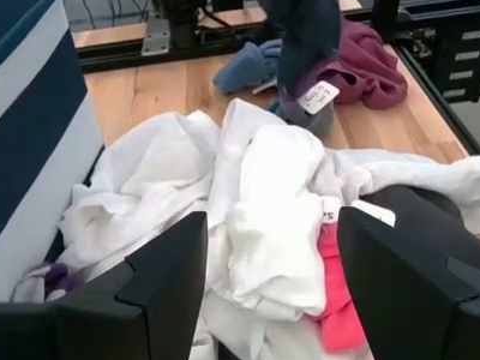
Q1. fingertips to the paper tag at (324, 91) under 0.2 m?
A1. No.

Q2. Report fingertip-to-dark grey garment at (427, 219) range.
A2. I estimate 0.271 m.

